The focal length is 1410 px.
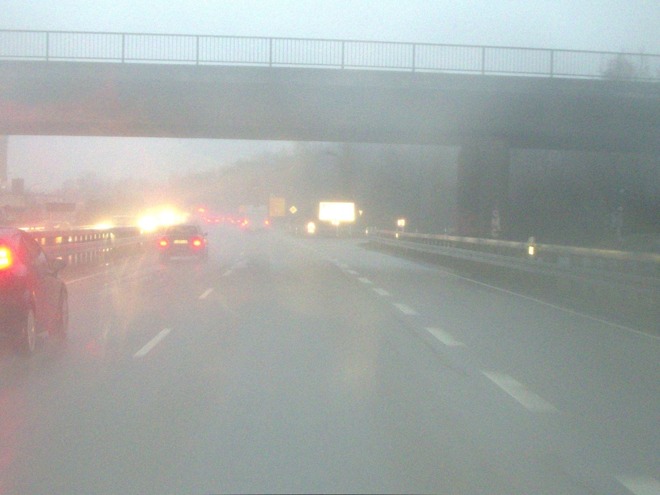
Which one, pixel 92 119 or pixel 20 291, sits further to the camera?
pixel 92 119

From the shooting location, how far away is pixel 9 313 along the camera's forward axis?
540 inches

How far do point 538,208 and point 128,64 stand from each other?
17.0m

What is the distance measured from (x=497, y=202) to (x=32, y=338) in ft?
125

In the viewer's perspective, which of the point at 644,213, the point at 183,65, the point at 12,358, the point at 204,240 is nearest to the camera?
the point at 12,358

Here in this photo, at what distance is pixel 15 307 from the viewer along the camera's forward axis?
45.3 feet

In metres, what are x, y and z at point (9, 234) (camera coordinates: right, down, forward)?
(-3.11, -0.12, 13.67)

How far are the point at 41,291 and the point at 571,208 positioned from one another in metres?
23.1

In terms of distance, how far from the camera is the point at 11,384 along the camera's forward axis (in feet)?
44.5

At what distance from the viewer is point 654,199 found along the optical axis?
74.1m

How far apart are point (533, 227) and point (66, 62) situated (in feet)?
59.7

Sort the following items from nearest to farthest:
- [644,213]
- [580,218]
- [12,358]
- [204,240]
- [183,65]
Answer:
[12,358] → [580,218] → [183,65] → [204,240] → [644,213]

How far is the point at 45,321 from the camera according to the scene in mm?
13763

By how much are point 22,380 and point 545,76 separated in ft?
122

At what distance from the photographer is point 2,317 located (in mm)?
13662

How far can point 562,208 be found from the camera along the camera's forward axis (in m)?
34.9

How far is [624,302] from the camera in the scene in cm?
2690

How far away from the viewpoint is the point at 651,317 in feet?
78.3

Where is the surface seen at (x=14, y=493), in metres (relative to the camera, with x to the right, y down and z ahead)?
(-1.71, 1.33, 7.66)

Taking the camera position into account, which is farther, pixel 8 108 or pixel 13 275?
pixel 8 108

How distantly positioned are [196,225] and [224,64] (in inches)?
260

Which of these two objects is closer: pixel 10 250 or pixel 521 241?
pixel 10 250

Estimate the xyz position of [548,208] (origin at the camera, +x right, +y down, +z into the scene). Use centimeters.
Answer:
(545, -96, 3533)
